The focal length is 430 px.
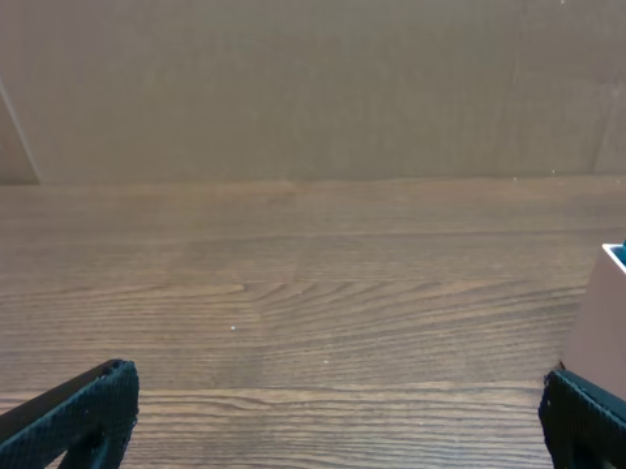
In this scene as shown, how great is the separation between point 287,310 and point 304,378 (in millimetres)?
76

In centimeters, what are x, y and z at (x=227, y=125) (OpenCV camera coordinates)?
(-11.3, -14.6, 57.6)

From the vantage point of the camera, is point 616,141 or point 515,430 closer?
point 515,430

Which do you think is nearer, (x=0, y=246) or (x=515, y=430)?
(x=515, y=430)

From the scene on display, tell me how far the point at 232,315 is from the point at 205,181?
0.994 feet

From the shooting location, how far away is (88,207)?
22.06 inches

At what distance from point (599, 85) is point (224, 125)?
1.628ft

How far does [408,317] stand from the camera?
35.3cm

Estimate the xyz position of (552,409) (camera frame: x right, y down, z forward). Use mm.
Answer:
(52, 38, 88)

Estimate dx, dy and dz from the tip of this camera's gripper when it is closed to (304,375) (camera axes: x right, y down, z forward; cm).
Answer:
(-1.0, 6.8, 21.1)

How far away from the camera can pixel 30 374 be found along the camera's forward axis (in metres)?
0.322

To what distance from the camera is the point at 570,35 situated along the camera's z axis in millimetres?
500

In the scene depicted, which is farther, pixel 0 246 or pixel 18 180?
pixel 18 180

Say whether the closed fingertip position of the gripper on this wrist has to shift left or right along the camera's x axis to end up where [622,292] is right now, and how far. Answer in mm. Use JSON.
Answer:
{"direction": "right", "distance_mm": 171}

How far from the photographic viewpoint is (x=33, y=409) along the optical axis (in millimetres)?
71

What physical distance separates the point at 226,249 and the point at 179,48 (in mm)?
263

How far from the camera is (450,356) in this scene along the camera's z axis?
0.314m

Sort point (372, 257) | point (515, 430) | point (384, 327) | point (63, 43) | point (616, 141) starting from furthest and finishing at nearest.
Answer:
point (616, 141) > point (63, 43) > point (372, 257) > point (384, 327) > point (515, 430)

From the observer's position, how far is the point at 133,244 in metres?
0.477

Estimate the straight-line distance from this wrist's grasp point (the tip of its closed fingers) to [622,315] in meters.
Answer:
0.216

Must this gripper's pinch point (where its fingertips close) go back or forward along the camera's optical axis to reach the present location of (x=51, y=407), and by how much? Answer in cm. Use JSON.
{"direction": "back", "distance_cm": 2.3}

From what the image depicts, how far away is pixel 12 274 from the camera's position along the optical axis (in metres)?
0.438

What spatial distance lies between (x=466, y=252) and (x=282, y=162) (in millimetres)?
288

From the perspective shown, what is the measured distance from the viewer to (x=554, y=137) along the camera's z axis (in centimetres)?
56.6

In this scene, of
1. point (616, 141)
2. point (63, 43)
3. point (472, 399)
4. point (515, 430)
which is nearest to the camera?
point (515, 430)

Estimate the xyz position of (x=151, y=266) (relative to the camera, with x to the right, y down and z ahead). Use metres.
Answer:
(-0.162, 0.032, 0.437)

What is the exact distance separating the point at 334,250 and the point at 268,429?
21.3 cm
